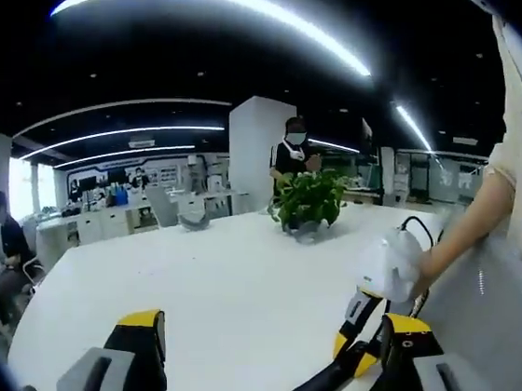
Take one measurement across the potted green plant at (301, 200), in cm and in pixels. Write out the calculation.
Physical size ≈ 30.3 cm
Opposite edges: (276, 203), (341, 196)
Apparent size = sqrt((341 - 276)^2 + (203 - 196)^2) = 65 px
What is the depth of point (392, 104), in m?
2.798
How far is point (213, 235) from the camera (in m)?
0.885
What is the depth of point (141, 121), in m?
3.027
